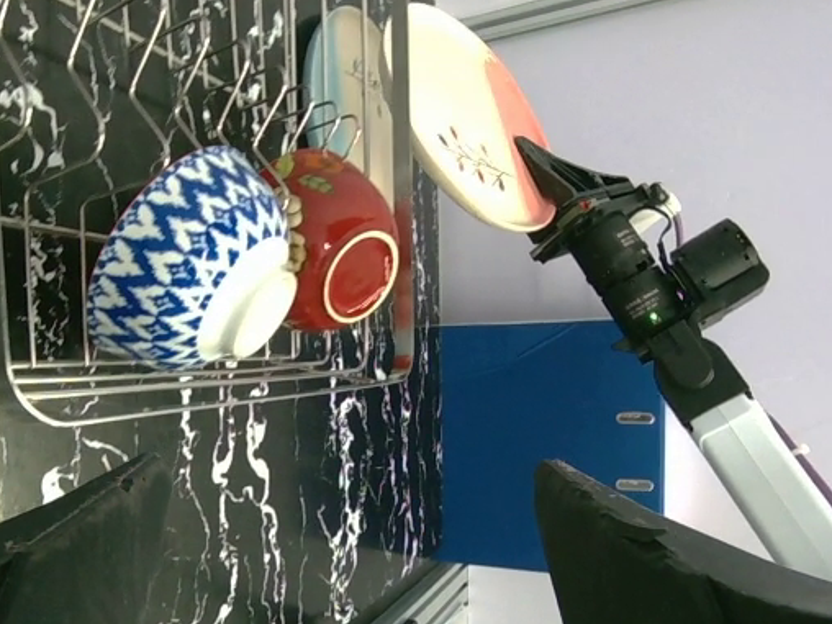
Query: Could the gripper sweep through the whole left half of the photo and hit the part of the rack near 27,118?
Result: Yes
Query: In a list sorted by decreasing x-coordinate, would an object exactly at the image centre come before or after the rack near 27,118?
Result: Before
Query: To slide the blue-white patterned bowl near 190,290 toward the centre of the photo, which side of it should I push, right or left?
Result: Left
